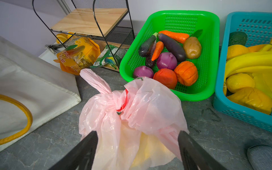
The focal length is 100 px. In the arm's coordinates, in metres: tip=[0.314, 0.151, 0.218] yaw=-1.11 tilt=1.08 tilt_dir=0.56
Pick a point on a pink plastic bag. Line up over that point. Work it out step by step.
Pink plastic bag: at (132, 105)
Spot straight below the gripper: (149, 146)
Offset right in the image ≈ -0.013 m
Offset up in the image ≈ 0.046 m
Image right, in the arm's axes = (cos(yaw), sin(yaw)) = (cos(-1.11), sin(-1.11)) = (0.445, -0.896)
Image up, in the arm's axes = (-sin(yaw), cos(yaw)) = (0.896, 0.445)
Move = offset right × image right + offset up × image up = -0.013 × (0.445, -0.896) + 0.046 × (0.896, 0.445) = (0.035, 0.032) m
Goal = tip + move = (0.314, 0.151) + (0.035, 0.032) = (0.349, 0.183) m
Length of the move = √(0.035² + 0.032²) = 0.047 m
Lined up already (within 0.02 m)? 0.047 ≥ 0.02, so no
